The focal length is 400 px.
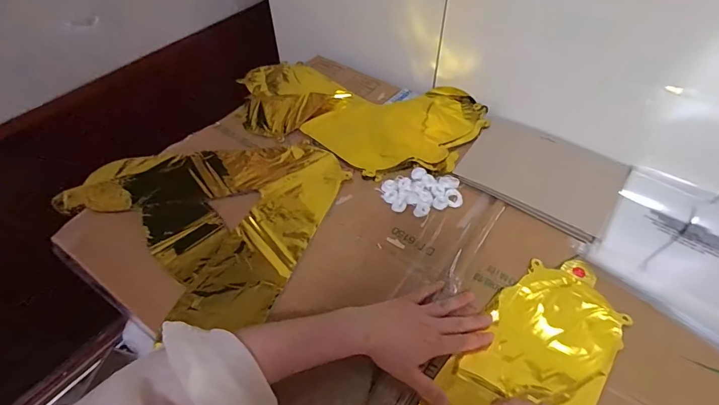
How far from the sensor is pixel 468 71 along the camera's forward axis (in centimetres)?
67.8

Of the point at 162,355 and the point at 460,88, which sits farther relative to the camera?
the point at 460,88

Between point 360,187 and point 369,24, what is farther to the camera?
point 369,24

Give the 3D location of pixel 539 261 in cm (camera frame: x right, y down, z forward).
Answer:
(22.7, 7.5, 50.8)

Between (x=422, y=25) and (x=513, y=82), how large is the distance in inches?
7.17

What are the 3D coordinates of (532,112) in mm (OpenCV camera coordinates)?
(281, -146, 651)

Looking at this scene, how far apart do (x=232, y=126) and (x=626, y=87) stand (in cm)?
60.8

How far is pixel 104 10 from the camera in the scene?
926 mm

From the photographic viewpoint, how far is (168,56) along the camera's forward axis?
90.7cm

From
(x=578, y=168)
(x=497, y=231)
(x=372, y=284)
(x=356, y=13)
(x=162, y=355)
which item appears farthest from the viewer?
(x=356, y=13)

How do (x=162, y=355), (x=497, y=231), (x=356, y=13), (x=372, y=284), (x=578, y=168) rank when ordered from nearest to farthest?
(x=162, y=355) → (x=372, y=284) → (x=497, y=231) → (x=578, y=168) → (x=356, y=13)

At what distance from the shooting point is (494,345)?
445 millimetres

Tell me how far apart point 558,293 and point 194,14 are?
110.4 centimetres

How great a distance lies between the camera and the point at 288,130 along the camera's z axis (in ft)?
2.213

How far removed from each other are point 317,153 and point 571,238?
0.386 metres

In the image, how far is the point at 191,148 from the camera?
647 millimetres

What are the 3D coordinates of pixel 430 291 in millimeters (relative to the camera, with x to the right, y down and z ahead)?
(85, 107, 485)

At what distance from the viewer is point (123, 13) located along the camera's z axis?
982 mm

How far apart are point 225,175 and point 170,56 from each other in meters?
0.456

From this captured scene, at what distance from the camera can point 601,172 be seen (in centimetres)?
63.4

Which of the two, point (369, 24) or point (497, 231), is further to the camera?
point (369, 24)

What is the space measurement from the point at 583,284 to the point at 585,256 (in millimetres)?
41

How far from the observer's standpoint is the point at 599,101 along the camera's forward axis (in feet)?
1.976
